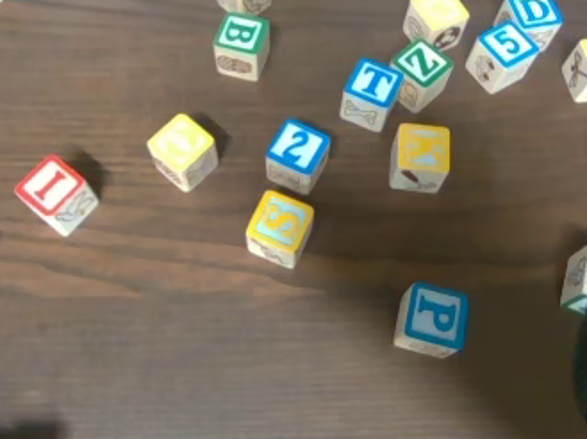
I'd like the distance from the camera to the blue-topped cube at column 434, row 306.
[A] 0.300 m
[B] 0.193 m
[C] 0.466 m
[A]
What's the depth of the yellow block at column 181, row 143 in this frame?
[A] 0.343 m
[B] 0.171 m
[A]
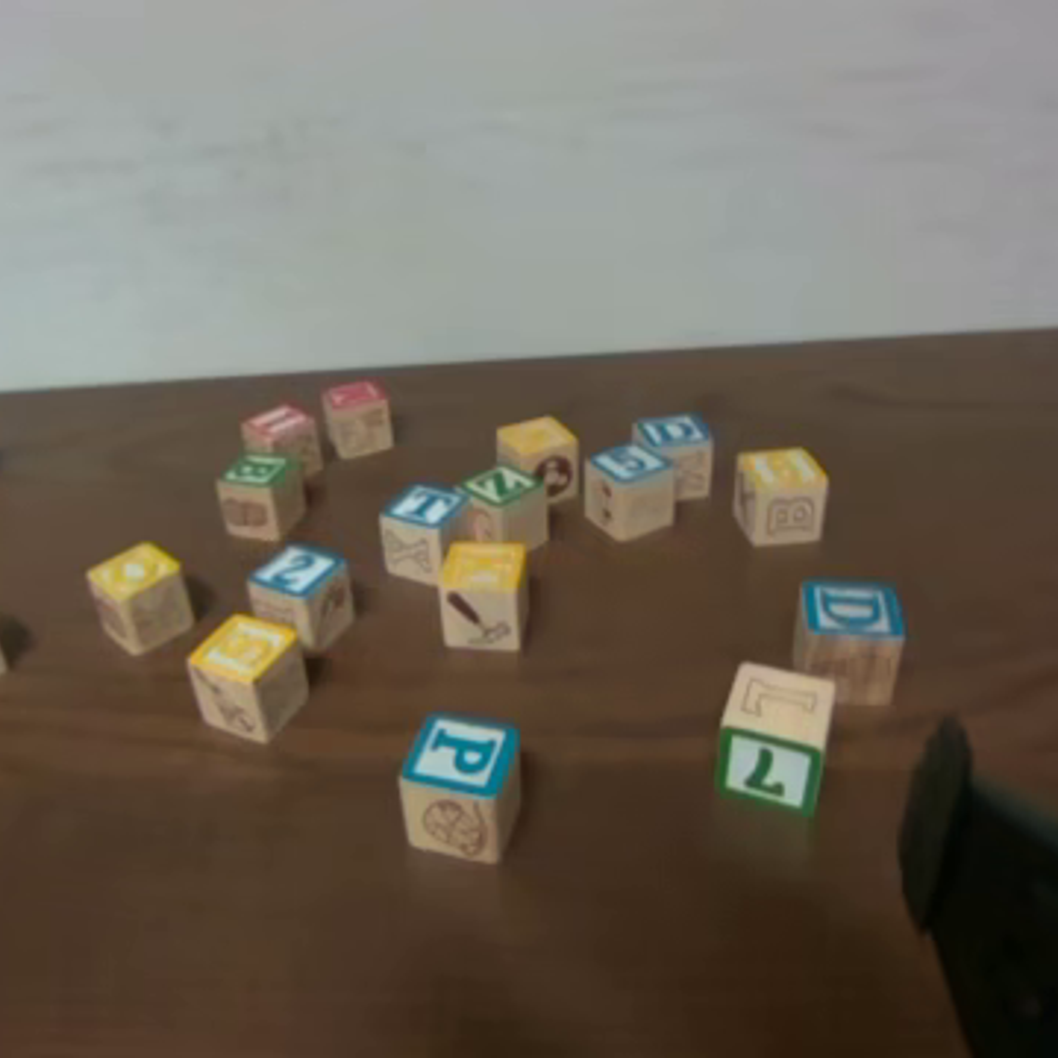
I'd like the distance from the camera to the yellow-faced cube at column 245, row 662.
[A] 0.083 m
[B] 0.210 m
[C] 0.132 m
[D] 0.335 m
[D]
What's the depth of the green block at column 768, row 774 in this frame?
[A] 0.176 m
[B] 0.293 m
[B]
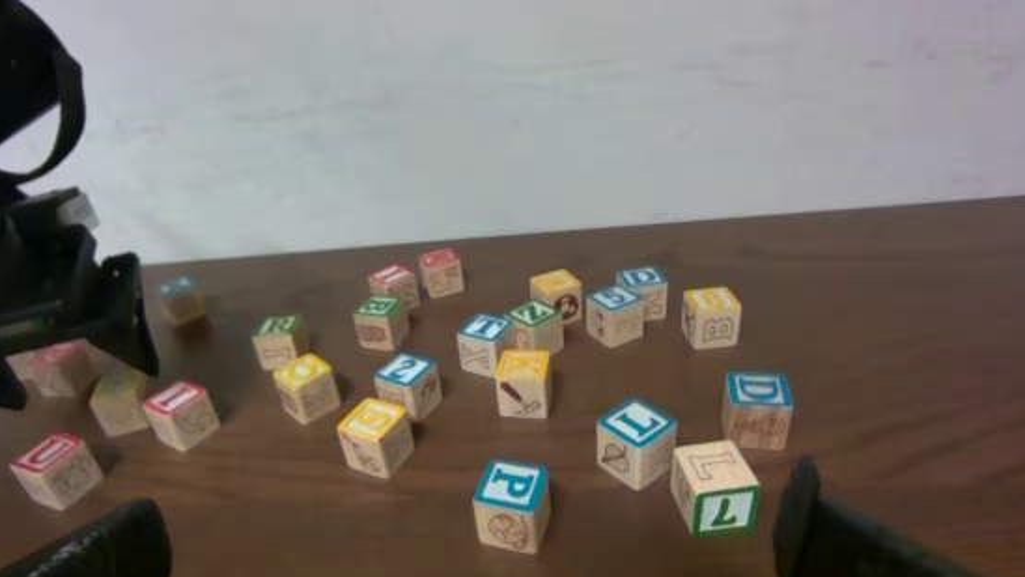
I'd like the distance from the camera to the yellow-faced cube at column 376, row 428.
[A] 0.103 m
[B] 0.186 m
[C] 0.336 m
[C]
What's the depth of the yellow block at column 310, row 366 in this frame?
[A] 0.215 m
[B] 0.395 m
[C] 0.117 m
[D] 0.064 m
[B]
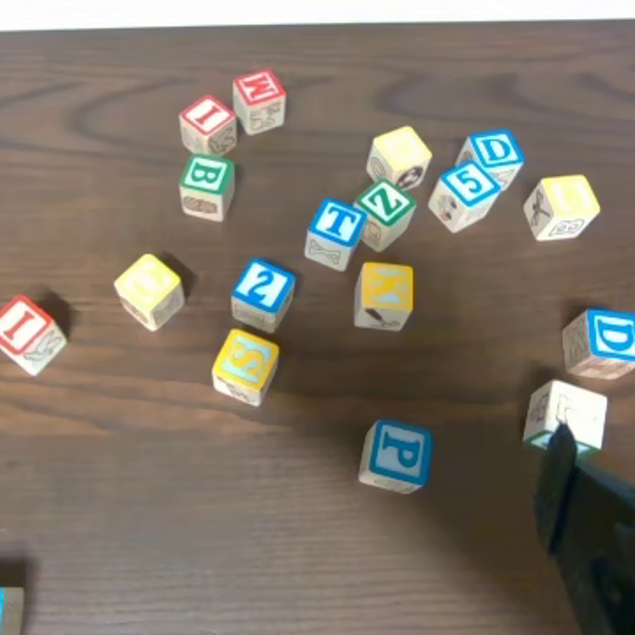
I'd like the distance from the camera to the green block at column 209, row 170.
[A] 0.789 m
[B] 0.381 m
[B]
What's the depth of the yellow-faced cube at column 150, row 290 in this frame?
[A] 0.342 m
[B] 0.552 m
[C] 0.891 m
[A]
